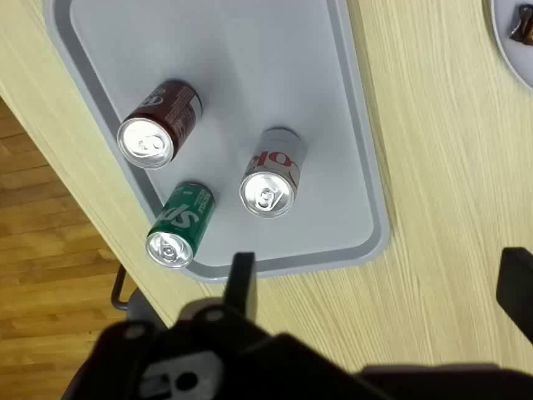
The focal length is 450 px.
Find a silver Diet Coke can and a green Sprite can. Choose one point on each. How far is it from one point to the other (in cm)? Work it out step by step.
Silver Diet Coke can: at (271, 180), depth ≈ 43.8 cm
Green Sprite can: at (174, 238), depth ≈ 49.2 cm
Offset across the image ≈ 12.3 cm
Depth offset = 49.2 - 43.8 = 5.4 cm
Total distance = √(offset across the image² + depth offset²) = √(12.3² + 5.4²) = 13.4 cm
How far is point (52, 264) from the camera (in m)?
1.745
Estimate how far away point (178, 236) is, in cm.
49.0
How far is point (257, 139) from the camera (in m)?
0.530
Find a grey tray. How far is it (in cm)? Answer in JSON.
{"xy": [260, 50], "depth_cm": 47.1}
